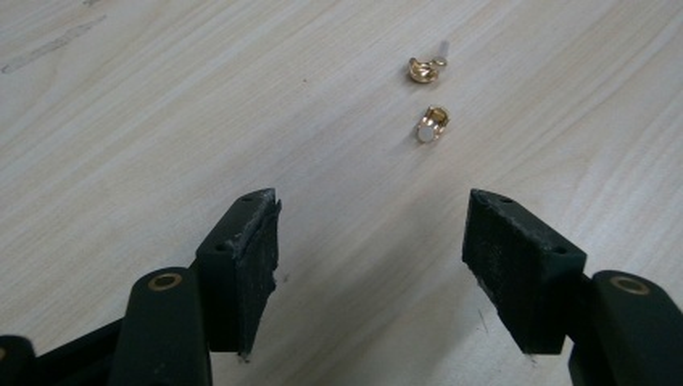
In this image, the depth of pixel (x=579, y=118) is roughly 14.1 centimetres.
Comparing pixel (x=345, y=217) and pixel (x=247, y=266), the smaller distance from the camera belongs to pixel (x=247, y=266).
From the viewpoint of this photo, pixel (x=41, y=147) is 13.9 centimetres away.
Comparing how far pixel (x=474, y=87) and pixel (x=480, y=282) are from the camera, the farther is pixel (x=474, y=87).
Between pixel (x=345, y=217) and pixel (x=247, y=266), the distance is 6.2 centimetres.
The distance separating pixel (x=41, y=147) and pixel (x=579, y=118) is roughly 21.7 centimetres.
